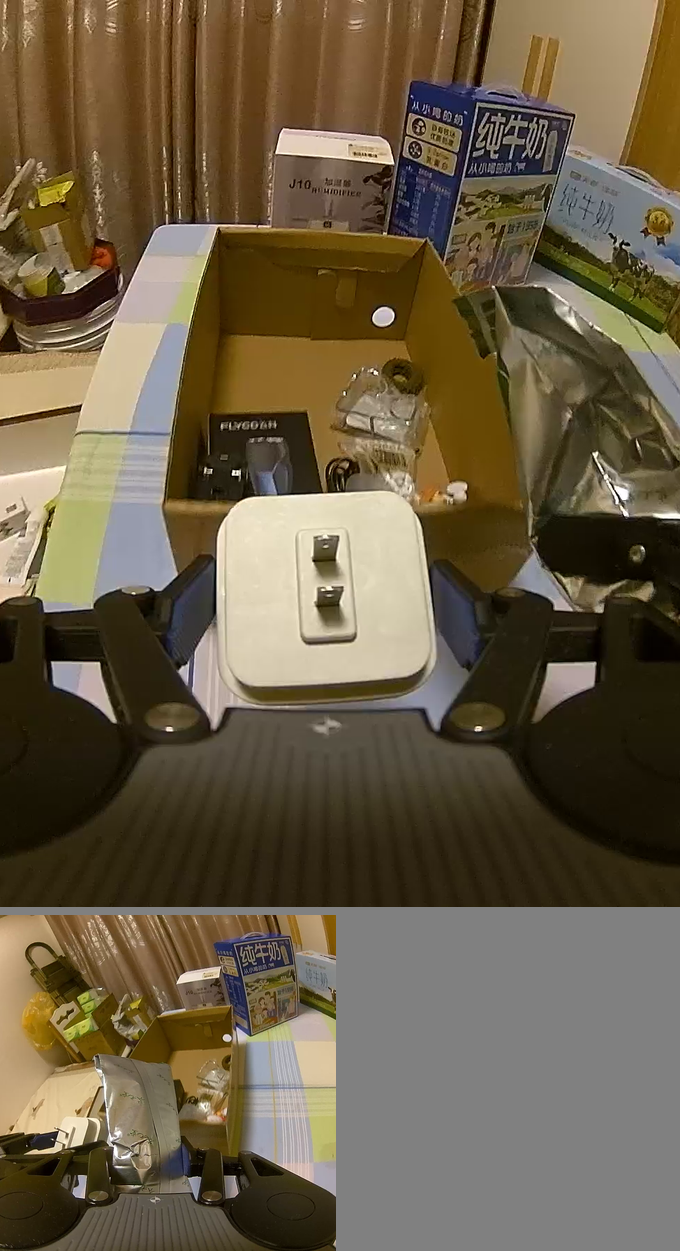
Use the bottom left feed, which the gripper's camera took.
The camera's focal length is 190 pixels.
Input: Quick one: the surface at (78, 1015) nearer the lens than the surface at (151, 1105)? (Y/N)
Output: N.
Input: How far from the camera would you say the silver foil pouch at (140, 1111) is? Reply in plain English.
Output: Estimated at 4.7 inches.
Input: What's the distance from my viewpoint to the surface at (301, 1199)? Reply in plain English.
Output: Looks like 1.8 inches.
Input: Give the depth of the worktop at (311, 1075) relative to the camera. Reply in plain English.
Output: Looks like 14.4 inches.
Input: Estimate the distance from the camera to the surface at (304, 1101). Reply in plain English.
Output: 13.0 inches or so.
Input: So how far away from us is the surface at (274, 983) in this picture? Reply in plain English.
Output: 17.1 inches from the camera.
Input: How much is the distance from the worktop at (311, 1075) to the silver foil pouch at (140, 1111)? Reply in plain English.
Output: 17.1 inches or so.
